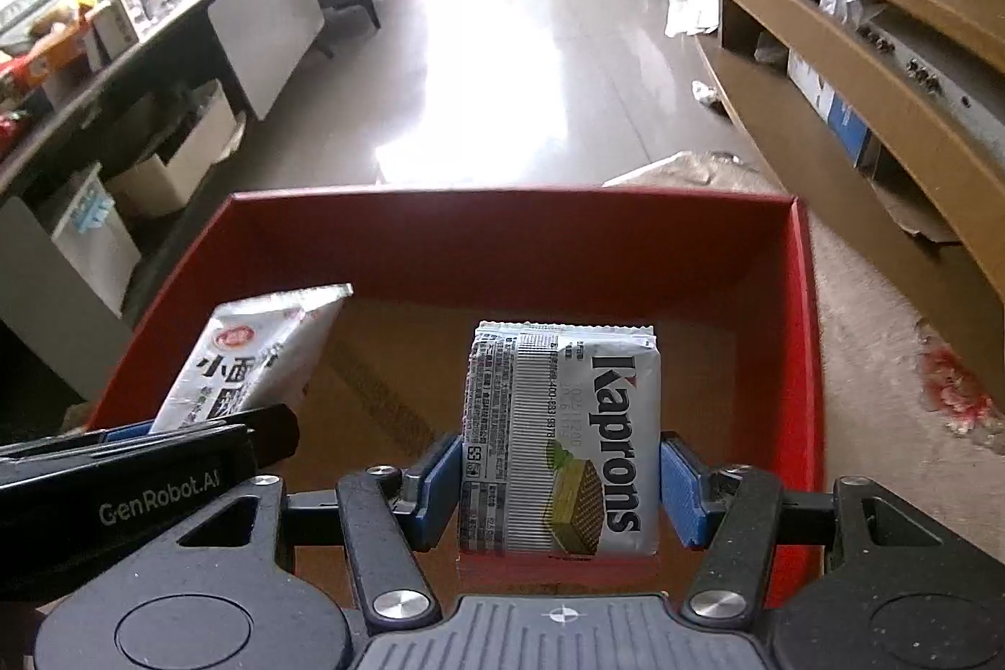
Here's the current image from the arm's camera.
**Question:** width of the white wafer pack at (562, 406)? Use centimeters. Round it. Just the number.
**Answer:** 5

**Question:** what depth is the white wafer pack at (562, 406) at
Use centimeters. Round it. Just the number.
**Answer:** 13

